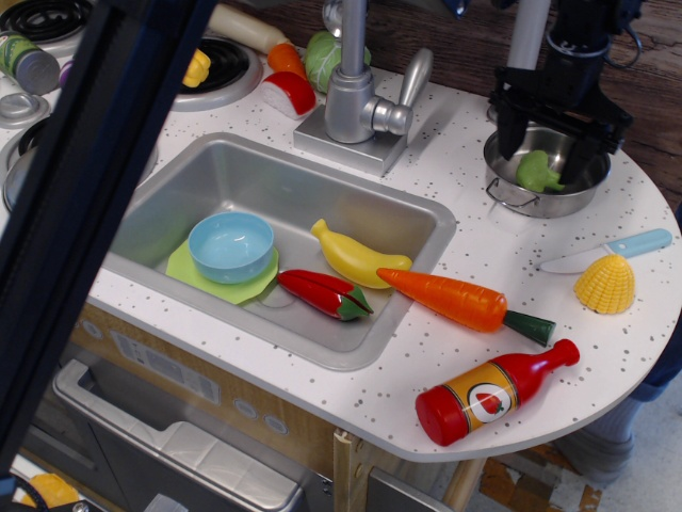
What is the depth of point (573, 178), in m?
0.484
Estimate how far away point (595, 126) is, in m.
0.454
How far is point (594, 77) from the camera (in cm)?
45.4
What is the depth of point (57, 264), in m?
0.171
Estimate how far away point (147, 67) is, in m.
0.163
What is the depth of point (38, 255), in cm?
16.6
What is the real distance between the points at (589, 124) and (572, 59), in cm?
5.2
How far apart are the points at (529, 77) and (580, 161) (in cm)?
7.2
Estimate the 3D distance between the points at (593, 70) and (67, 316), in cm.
38.6
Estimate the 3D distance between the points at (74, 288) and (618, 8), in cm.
35.7
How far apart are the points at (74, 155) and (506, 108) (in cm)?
37.9
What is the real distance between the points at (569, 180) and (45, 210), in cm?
40.7
